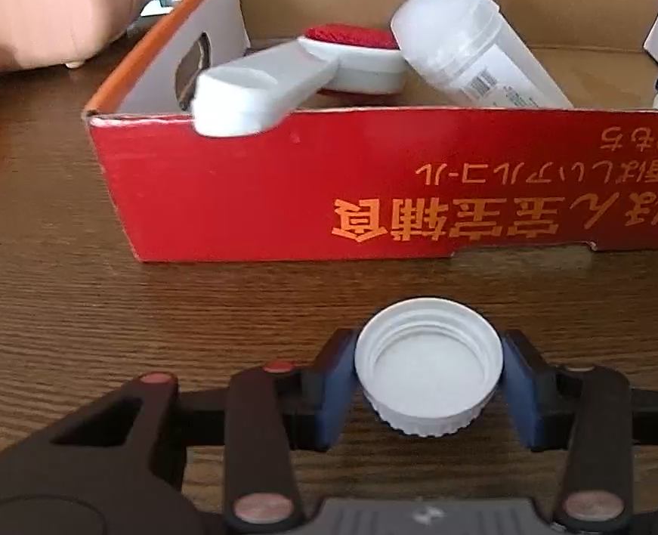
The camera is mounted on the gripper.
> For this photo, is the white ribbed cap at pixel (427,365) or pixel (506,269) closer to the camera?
white ribbed cap at pixel (427,365)
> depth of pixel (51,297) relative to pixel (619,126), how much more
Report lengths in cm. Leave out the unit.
5.5
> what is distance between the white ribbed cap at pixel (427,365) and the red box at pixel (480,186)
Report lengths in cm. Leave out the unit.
7.6
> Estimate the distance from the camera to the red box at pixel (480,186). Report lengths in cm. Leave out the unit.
18.9
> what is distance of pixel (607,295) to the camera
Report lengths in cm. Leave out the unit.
19.7
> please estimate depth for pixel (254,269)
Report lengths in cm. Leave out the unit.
22.4
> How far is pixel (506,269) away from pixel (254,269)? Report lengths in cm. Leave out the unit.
9.9
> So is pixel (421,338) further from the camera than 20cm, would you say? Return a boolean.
false
